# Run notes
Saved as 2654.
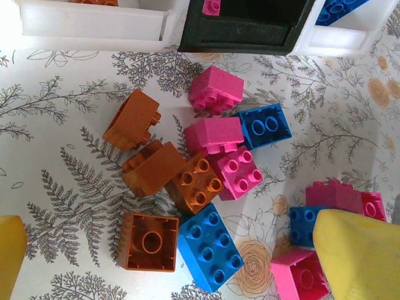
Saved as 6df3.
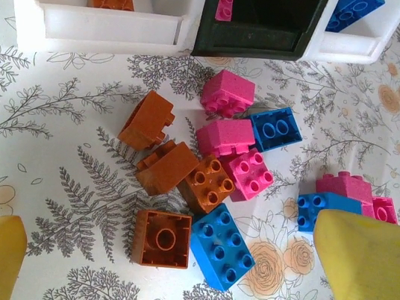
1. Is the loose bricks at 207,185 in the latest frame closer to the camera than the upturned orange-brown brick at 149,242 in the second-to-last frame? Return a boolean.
False
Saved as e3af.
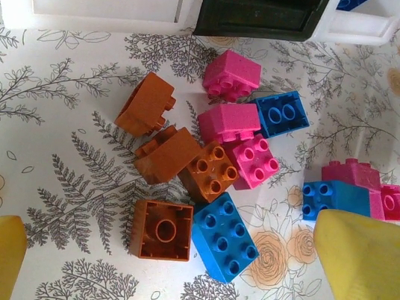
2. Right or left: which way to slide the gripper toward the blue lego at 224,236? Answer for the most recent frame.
Right.
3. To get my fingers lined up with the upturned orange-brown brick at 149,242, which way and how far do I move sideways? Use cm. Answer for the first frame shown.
Left 1.1 centimeters.
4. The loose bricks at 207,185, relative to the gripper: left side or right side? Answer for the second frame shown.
Right.
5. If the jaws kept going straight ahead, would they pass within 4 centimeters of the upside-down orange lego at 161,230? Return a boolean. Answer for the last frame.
False
